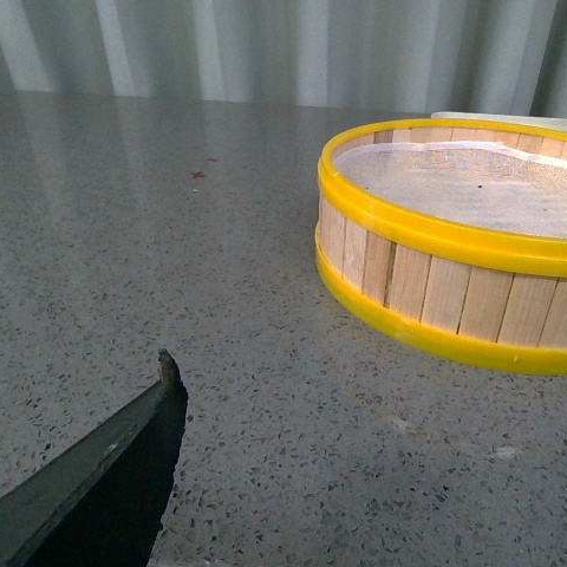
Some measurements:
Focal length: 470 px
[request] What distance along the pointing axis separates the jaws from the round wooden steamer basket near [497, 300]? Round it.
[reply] 10 centimetres.
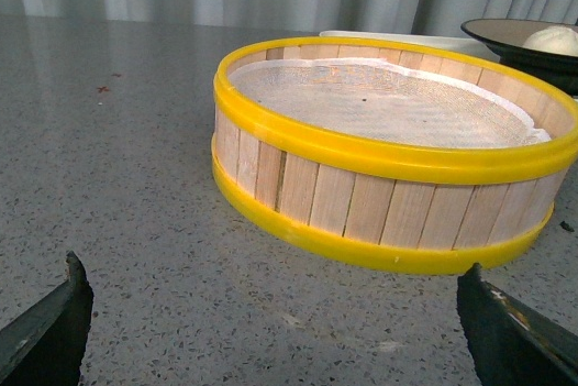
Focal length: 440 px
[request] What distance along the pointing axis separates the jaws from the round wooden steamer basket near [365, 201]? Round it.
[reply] 10 centimetres.
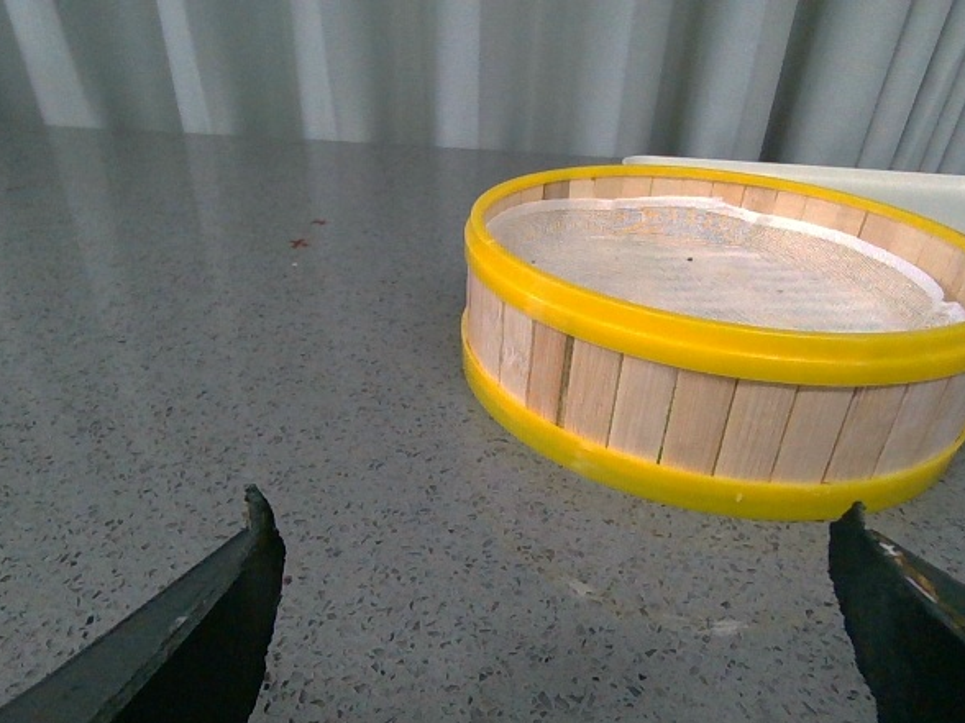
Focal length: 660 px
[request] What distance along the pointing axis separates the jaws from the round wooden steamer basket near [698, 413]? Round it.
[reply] 10 centimetres.
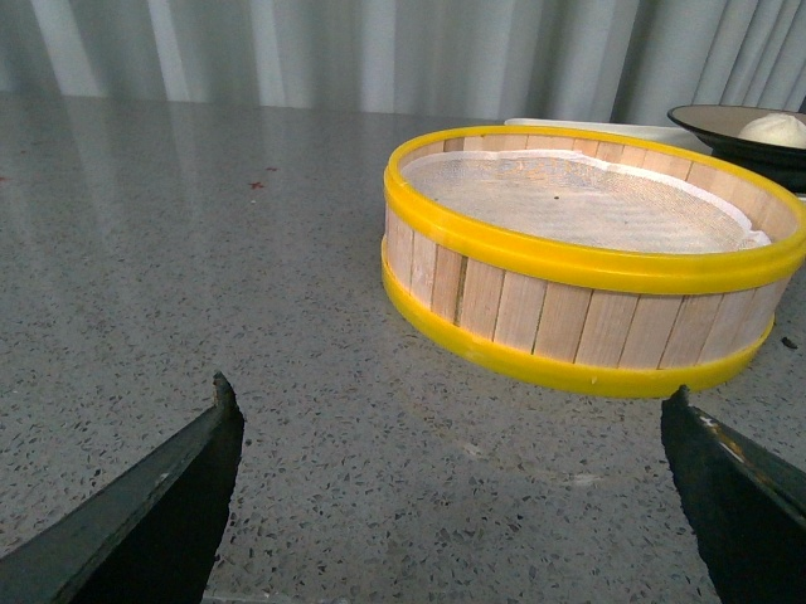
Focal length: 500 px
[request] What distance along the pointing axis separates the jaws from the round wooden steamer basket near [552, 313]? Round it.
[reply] 10 centimetres.
